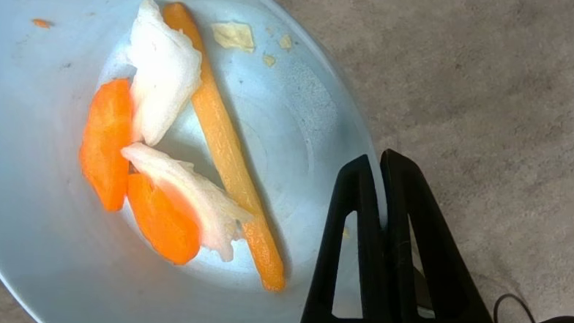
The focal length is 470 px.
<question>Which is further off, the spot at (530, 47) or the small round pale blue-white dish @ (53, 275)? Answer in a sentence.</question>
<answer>From the camera's viewpoint, the farther of the spot at (530, 47) and the small round pale blue-white dish @ (53, 275) is the spot at (530, 47).</answer>
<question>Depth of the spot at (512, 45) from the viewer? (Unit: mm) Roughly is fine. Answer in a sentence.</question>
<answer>In this image, the depth of the spot at (512, 45) is roughly 667mm.</answer>
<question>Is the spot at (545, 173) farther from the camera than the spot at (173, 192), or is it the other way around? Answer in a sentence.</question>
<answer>Given the spot at (545, 173) and the spot at (173, 192), the farther one from the lens is the spot at (545, 173).</answer>
